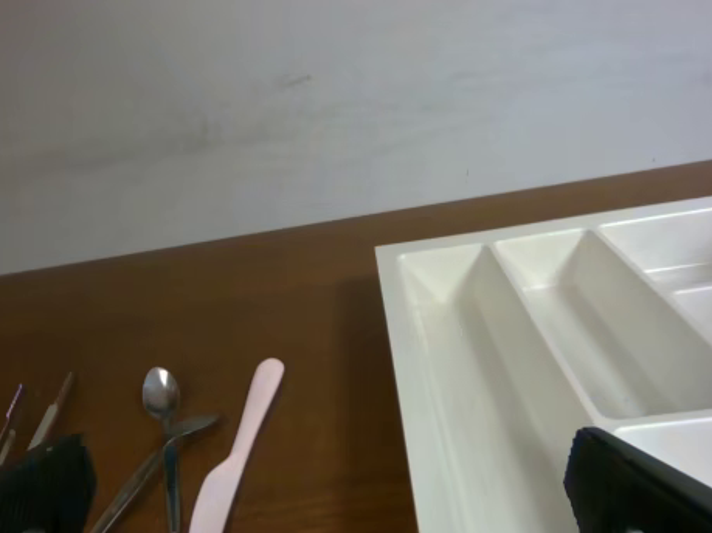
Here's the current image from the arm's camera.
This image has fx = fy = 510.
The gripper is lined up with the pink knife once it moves 7.0 cm left and 17.6 cm down.
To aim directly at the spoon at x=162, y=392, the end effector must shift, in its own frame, down.
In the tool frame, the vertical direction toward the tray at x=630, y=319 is down.
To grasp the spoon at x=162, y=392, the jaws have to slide left.
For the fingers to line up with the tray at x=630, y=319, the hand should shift 20.3 cm right.
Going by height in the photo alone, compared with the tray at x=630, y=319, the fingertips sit lower.
